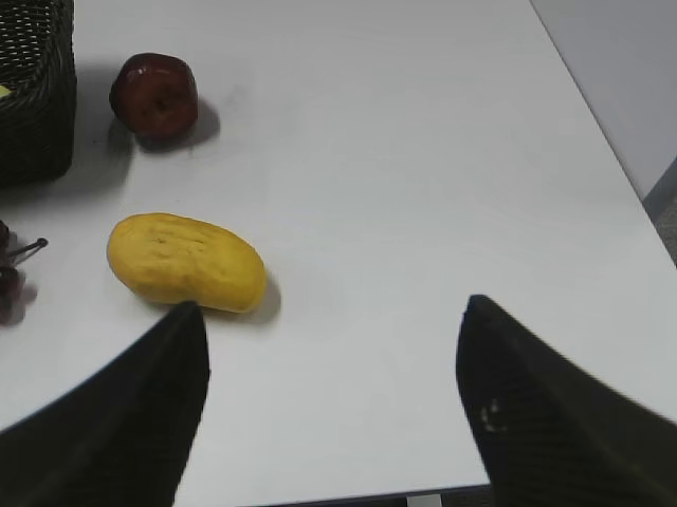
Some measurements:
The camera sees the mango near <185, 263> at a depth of 32.4 cm.
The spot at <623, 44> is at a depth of 44.9 cm.
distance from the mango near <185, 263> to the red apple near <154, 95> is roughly 17.5 cm
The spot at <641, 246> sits 39.3 cm from the camera.
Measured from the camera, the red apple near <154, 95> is 42.5 cm away.
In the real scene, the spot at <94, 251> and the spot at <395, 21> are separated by 39.7 cm, point to point.
